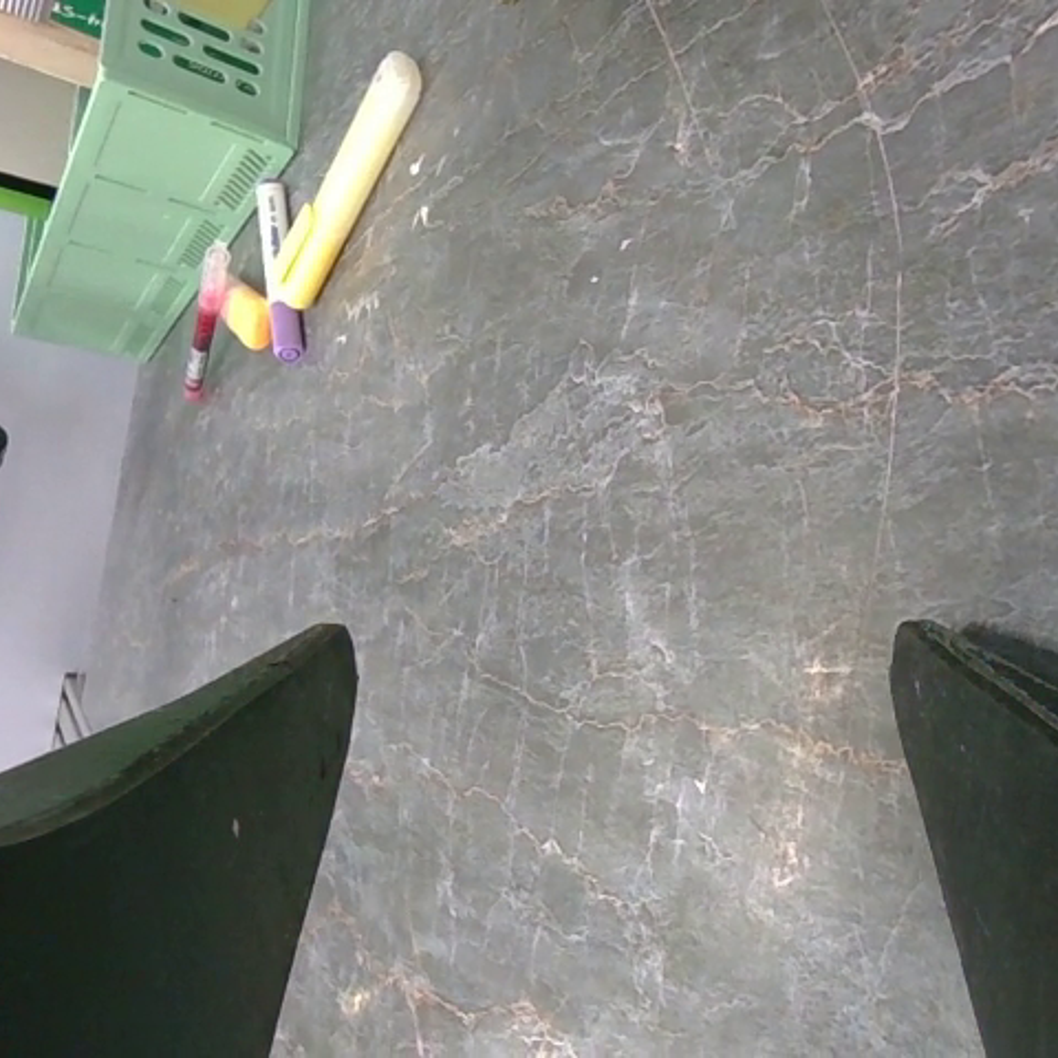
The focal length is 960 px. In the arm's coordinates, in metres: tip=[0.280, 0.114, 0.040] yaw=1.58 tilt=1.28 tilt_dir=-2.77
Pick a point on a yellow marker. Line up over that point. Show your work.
Yellow marker: pixel (325, 221)
Spot straight below the gripper: (792, 654)
Error right in the image ≈ -0.231 m
Error up in the image ≈ 0.193 m
Image right, in the arm's axes = (cos(yaw), sin(yaw)) = (cos(1.58), sin(1.58)) = (-0.009, 1.000)
Image up, in the arm's axes = (-sin(yaw), cos(yaw)) = (-1.000, -0.009)
Move = error right · image right + error up · image up = -0.231 · (-0.009, 1.000) + 0.193 · (-1.000, -0.009) = (-0.191, -0.233) m
Goal = tip + move = (0.280, 0.114) + (-0.191, -0.233) = (0.089, -0.119) m
Distance to move = √((-0.191)² + (-0.233)²) = 0.301 m
Lined up before moving (within 0.02 m)? 0.301 ≥ 0.02, so no
